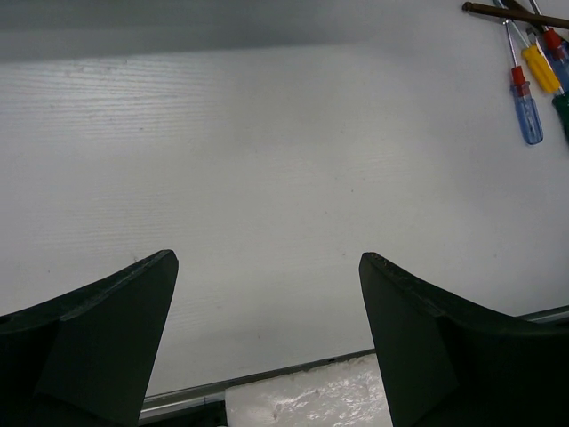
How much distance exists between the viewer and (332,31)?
37.4 centimetres

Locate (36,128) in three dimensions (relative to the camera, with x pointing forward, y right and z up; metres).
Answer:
(0.305, -0.217, 0.080)

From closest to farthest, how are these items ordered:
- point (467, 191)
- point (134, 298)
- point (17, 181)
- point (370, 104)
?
point (134, 298) < point (17, 181) < point (370, 104) < point (467, 191)

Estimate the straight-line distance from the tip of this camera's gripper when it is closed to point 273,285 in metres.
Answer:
0.23

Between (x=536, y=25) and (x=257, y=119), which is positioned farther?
(x=536, y=25)

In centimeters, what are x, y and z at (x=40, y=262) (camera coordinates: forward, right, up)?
(31.4, -22.0, -4.0)

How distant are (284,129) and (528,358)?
0.34 m

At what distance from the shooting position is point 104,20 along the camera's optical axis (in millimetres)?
313

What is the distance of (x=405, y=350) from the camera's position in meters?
0.10

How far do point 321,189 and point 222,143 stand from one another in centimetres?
11.7

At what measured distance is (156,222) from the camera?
340mm

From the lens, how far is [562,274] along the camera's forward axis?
500mm

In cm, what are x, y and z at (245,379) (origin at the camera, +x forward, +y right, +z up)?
(37.9, -3.8, -17.6)

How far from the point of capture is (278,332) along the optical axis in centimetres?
38.4

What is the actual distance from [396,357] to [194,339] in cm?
29.4

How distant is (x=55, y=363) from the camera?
2.82 inches

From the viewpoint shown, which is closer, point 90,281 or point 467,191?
point 90,281

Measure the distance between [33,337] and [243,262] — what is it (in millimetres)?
303

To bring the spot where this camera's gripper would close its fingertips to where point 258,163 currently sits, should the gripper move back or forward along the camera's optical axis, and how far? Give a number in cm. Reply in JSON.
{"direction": "forward", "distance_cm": 21.4}

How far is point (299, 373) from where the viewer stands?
0.40 metres

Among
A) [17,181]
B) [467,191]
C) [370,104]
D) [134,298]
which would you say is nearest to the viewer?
[134,298]

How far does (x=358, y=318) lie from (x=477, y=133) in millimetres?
278

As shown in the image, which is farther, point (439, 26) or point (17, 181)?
point (439, 26)

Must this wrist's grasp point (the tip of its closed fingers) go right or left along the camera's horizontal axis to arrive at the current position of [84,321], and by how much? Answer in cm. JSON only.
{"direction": "left", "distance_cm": 4.1}

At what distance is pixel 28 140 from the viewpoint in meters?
0.30

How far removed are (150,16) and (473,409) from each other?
37.8 cm

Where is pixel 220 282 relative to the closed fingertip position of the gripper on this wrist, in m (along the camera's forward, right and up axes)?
(0.213, -0.058, -0.049)
